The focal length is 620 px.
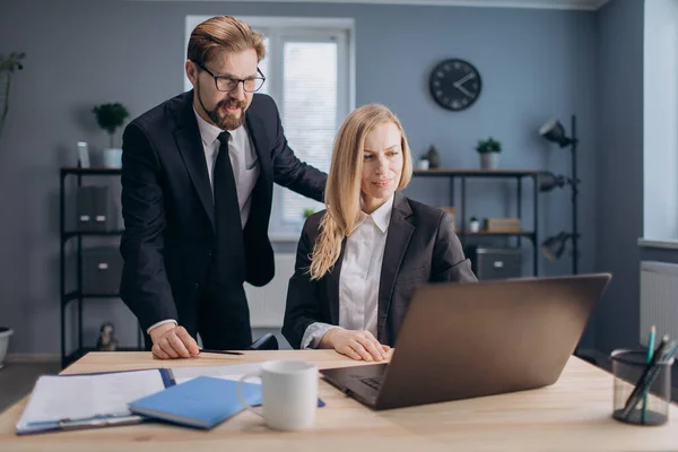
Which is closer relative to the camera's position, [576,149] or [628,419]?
[628,419]

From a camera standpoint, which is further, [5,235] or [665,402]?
[5,235]

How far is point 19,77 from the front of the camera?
4.12m

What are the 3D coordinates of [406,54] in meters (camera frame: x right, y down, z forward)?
(0.46, -1.17, 4.23)

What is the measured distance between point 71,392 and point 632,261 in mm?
3696

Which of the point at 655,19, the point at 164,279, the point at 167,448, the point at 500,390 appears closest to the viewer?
the point at 167,448

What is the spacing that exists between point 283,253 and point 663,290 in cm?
234

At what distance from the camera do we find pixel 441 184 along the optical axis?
169 inches

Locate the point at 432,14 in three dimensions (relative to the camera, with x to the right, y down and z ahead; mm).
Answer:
(640, -1454, 4242)

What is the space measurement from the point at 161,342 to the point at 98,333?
10.7ft

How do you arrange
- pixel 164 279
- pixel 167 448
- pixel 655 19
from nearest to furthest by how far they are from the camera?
pixel 167 448 → pixel 164 279 → pixel 655 19

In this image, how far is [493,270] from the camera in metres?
3.93

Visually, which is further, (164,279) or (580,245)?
(580,245)

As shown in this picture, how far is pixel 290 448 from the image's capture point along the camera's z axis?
0.75 metres

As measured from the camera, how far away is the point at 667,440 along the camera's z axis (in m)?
0.79

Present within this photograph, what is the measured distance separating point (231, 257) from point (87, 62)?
2.97 metres

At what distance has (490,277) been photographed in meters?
3.97

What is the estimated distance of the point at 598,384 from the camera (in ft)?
3.47

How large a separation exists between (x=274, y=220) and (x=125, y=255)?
2.77 m

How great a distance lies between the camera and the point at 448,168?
414cm

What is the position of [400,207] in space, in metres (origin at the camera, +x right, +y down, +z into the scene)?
(0.16, -0.05, 1.56)

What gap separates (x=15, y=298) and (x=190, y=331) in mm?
2977

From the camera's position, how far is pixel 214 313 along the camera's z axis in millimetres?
1822
